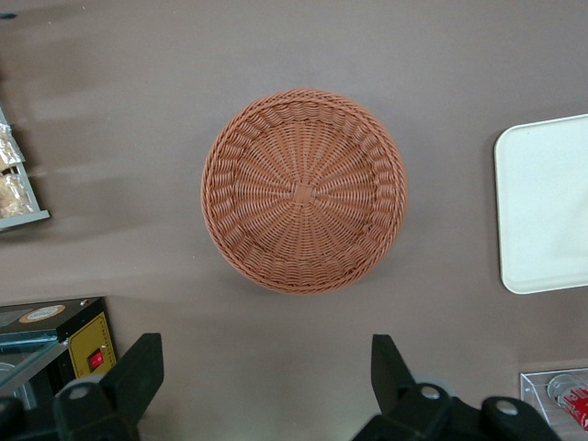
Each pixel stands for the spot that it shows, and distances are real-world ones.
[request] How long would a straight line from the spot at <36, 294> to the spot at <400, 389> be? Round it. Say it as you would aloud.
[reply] twenty-eight inches
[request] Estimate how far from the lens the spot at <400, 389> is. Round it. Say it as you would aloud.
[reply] four inches
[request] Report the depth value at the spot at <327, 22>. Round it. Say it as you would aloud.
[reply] twenty inches
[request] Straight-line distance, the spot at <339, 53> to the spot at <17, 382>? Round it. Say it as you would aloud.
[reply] twenty-three inches
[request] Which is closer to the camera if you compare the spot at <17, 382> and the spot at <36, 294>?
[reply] the spot at <17, 382>
